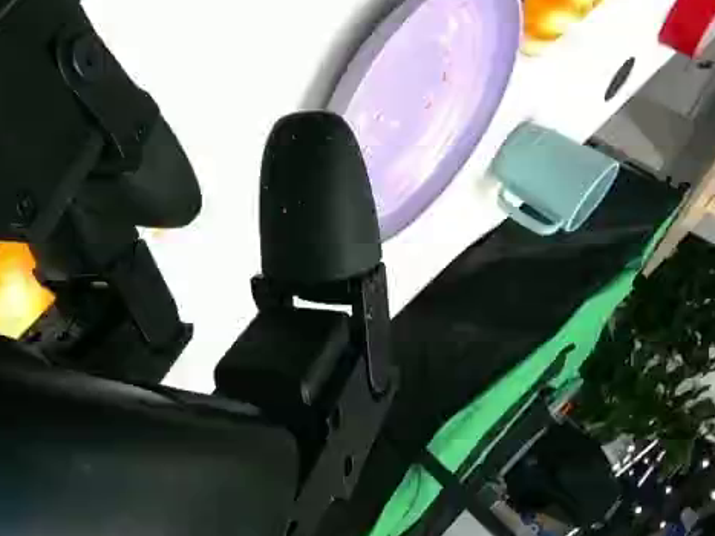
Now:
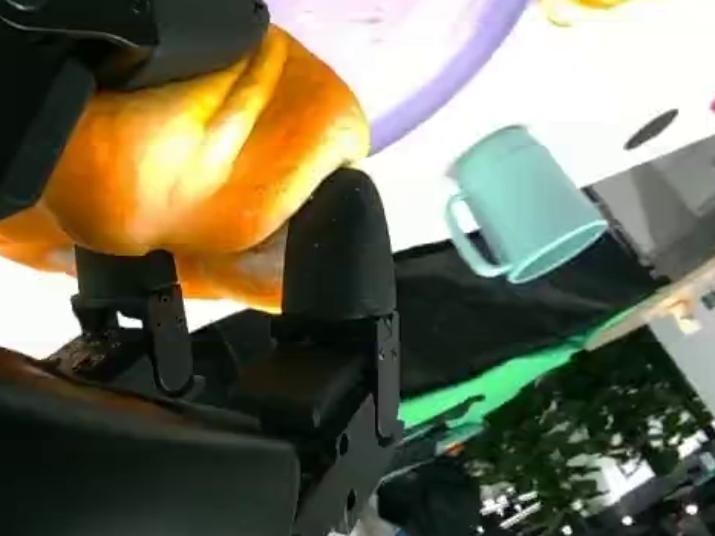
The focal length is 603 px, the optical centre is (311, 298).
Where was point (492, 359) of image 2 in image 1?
[569, 308]
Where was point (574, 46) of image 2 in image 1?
[545, 57]
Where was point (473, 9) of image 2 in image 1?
[481, 72]
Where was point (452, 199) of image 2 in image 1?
[501, 190]
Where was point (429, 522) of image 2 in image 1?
[569, 497]
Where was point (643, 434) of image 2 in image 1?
out of view
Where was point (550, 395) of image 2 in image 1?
[630, 336]
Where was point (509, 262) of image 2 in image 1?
[560, 218]
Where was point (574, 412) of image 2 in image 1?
[660, 342]
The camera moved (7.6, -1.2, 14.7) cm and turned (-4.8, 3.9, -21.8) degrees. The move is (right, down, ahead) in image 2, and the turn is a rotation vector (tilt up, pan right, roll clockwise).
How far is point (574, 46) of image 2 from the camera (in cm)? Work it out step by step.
In image 1: (545, 57)
Lens distortion: small
Corrected for the turn = (545, 57) rotated by (4.8, -3.9, 21.8) degrees = (588, 104)
Disparity in y = 104 − 46 = 58 px
Pixels from centre = 104 − 298 = -194 px
Depth = (focal length × move down − pixels from centre × move ahead) / disparity = (603 × (-1.2) − (-194) × 14.7) / 58 = (-723.6 − (-2851.8)) / 58 = 2128.2 / 58 = 36.7 cm
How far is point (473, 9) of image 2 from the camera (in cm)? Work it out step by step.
In image 1: (481, 72)
Lens distortion: small
Corrected for the turn = (481, 72) rotated by (4.8, -3.9, 21.8) degrees = (524, 93)
Disparity in y = 93 − 9 = 84 px
Pixels from centre = 93 − 298 = -205 px
Depth = (focal length × move down − pixels from centre × move ahead) / disparity = (603 × (-1.2) − (-205) × 14.7) / 84 = (-723.6 − (-3013.5)) / 84 = 2289.9 / 84 = 27.3 cm
